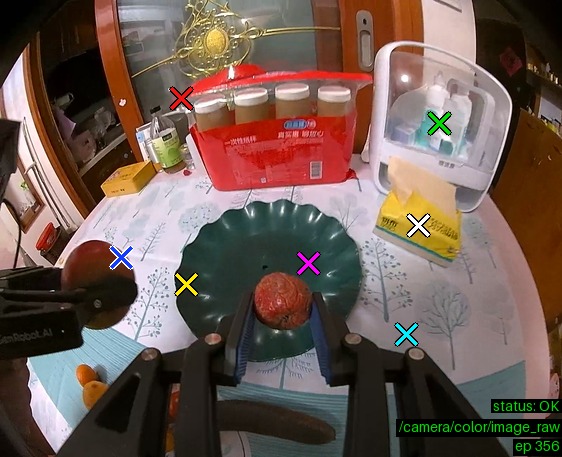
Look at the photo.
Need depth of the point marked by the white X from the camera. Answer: 0.250 m.
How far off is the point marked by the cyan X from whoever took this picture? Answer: 0.207 m.
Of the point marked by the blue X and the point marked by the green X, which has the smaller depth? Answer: The point marked by the blue X.
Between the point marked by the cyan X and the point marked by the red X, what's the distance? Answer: 0.474 m.
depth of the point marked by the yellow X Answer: 0.265 m.
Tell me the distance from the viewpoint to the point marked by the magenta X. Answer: 0.285 m.
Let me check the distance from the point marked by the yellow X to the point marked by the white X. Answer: 0.325 m.
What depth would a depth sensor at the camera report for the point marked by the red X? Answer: 0.271 m.
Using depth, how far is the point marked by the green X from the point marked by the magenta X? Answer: 0.346 m.
